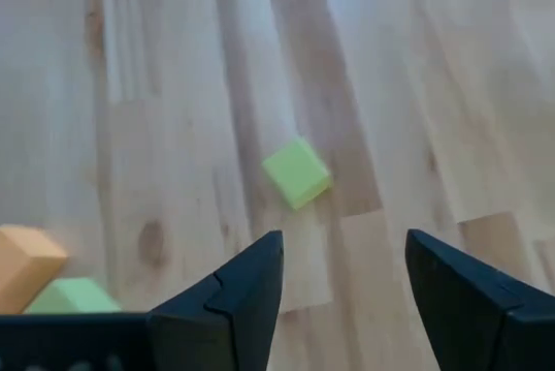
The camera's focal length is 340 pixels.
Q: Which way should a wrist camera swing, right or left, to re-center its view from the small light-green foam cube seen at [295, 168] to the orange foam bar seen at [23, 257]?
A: Left.
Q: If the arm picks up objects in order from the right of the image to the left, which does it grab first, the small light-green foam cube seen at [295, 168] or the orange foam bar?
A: The small light-green foam cube.
